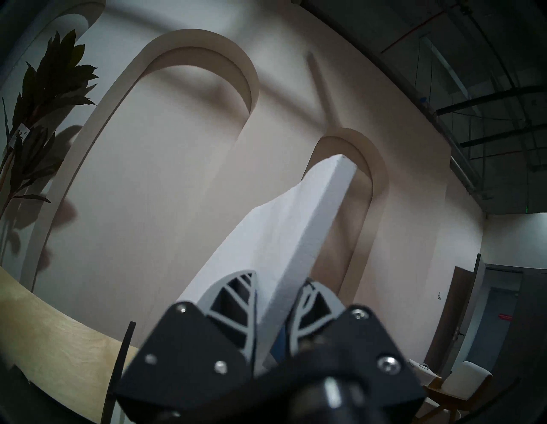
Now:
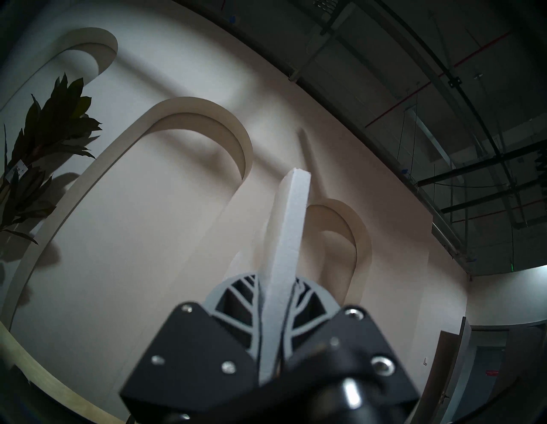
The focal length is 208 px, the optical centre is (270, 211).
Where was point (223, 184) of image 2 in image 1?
[229, 119]
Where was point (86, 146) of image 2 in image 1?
[85, 96]
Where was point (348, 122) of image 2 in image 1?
[361, 45]
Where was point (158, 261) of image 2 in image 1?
[174, 203]
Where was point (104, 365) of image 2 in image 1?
[133, 310]
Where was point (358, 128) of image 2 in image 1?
[373, 52]
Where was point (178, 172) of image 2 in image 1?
[182, 110]
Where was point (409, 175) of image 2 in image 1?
[427, 104]
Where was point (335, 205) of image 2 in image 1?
[351, 136]
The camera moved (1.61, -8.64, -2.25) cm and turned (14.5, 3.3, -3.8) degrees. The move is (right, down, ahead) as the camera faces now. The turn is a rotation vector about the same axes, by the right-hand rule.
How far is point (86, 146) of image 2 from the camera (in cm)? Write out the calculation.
Same point in image 1: (85, 96)
Lens distortion: too large to triangulate
Estimated depth ~ 105.1 cm
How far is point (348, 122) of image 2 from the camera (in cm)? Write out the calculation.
Same point in image 1: (361, 45)
Lens distortion: too large to triangulate
Estimated depth ~ 207.3 cm
